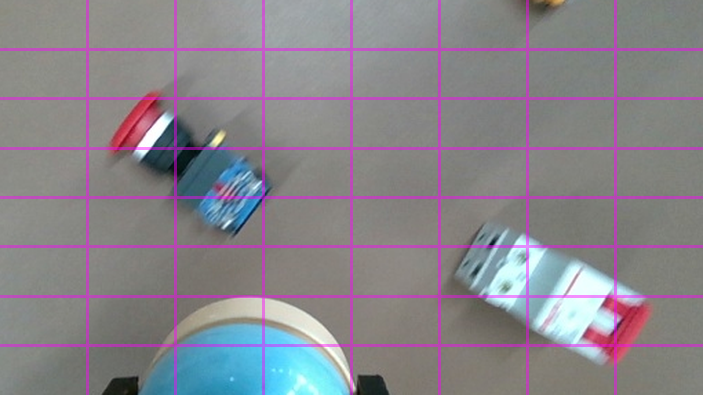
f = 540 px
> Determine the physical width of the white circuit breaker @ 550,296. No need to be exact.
Close to 4 centimeters.
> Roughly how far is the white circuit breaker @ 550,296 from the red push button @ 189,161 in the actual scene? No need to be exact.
Just about 19 centimeters.
